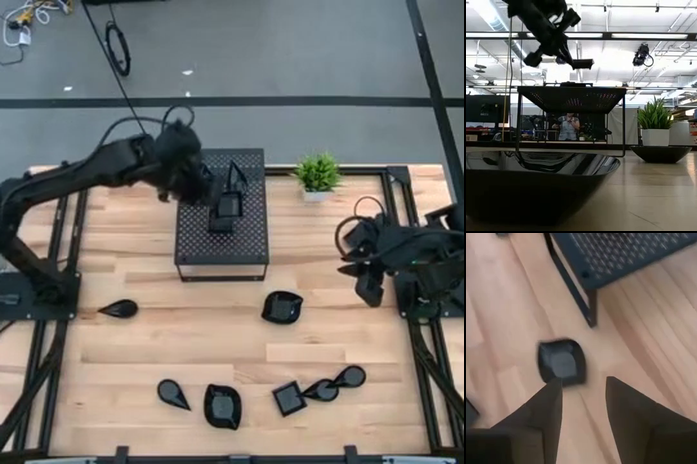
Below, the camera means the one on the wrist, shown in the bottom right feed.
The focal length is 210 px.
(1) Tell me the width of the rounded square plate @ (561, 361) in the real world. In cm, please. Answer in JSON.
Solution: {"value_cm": 8.1}
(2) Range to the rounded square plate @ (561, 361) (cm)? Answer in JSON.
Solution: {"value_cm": 36.9}
